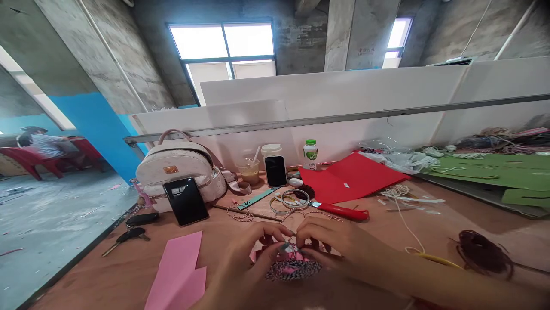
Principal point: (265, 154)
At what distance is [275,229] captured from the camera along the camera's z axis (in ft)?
0.642

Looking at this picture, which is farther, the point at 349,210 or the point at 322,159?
the point at 322,159

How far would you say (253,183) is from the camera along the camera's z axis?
0.550m

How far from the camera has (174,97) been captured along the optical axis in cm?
314.3

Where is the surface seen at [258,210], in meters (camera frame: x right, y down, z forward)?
(-0.022, 0.225, 0.410)

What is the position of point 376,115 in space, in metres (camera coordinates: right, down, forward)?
(0.495, -0.233, 0.609)

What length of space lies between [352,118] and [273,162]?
1.663 feet

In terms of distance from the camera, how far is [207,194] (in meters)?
0.424

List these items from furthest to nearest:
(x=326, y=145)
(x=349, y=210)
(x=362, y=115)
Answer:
(x=326, y=145) > (x=362, y=115) > (x=349, y=210)

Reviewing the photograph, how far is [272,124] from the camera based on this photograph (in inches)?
20.77

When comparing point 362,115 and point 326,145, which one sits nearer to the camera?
point 362,115

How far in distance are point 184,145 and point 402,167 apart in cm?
79.0

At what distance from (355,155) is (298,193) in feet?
1.259

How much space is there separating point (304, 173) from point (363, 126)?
0.469 meters

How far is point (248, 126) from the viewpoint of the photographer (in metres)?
0.530

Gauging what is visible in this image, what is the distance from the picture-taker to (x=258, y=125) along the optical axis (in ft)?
1.735

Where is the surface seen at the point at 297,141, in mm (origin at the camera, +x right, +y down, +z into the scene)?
(150, -79, 647)

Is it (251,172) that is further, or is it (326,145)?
(326,145)

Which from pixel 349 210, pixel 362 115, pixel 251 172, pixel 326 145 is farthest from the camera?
pixel 326 145

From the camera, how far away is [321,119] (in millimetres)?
544

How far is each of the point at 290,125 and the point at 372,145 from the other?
1.466ft

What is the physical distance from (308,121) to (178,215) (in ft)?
1.928

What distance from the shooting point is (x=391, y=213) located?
0.368 metres
